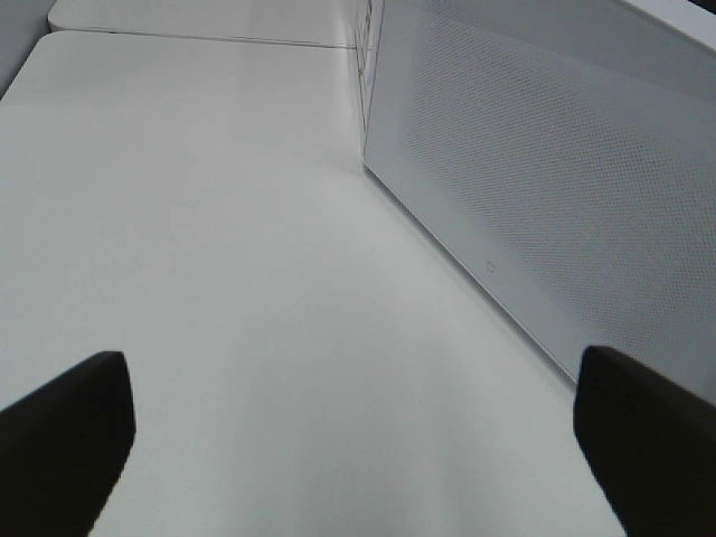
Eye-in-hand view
distance from camera to point (312, 238)? Measure in millimeters. A rough figure will do. Answer: It's about 440 millimetres away.
Estimate the distance from the camera to point (478, 367). Measure in millimeters. A rough figure will do. Answer: Close to 371 millimetres.
Taking depth into account, what's the distance between point (312, 238) and point (641, 22)? Measure in millimeters. A rough figure will do. Answer: Best guess: 269 millimetres.
Can you tell how far point (561, 449) is from the camera? Measure in millimeters. A rough figure will do. Answer: Looks like 338 millimetres.
What depth would a depth sensor at the camera report for point (641, 22)? Measure in millimeters. A rough figure will do. Answer: 245 millimetres from the camera.
Distance of point (497, 377) from the lens? Measure in millimeters. A rough figure will do. Answer: It's roughly 367 millimetres from the lens.
How much distance lies between point (495, 213) and point (478, 367), point to point? Measure in millimeters. A rough figure will do. Answer: Just about 104 millimetres.
what is distance of point (210, 294) to the camera
Measure in millimeters. A rough figure will do. Answer: Its depth is about 393 millimetres.
